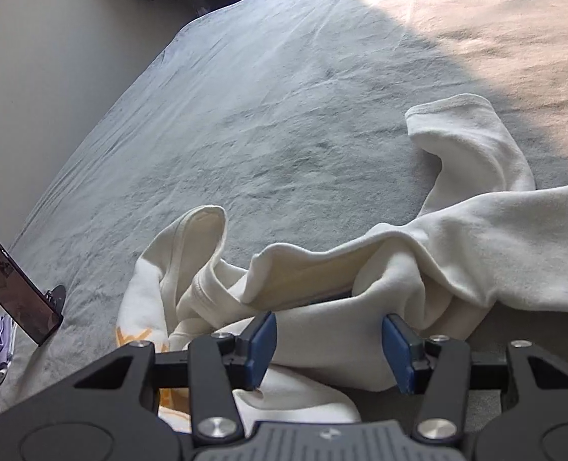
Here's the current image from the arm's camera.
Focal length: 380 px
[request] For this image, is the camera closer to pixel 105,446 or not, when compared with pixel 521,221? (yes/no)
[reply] yes
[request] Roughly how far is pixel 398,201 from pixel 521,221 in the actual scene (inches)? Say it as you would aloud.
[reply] four inches
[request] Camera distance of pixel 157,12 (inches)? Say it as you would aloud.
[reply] eighty-five inches
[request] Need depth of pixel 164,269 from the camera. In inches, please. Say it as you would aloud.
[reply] eight inches
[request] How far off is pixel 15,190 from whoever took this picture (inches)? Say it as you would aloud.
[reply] fifty-eight inches
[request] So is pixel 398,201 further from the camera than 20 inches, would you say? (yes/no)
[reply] no
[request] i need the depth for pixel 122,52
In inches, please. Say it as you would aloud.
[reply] seventy-seven inches
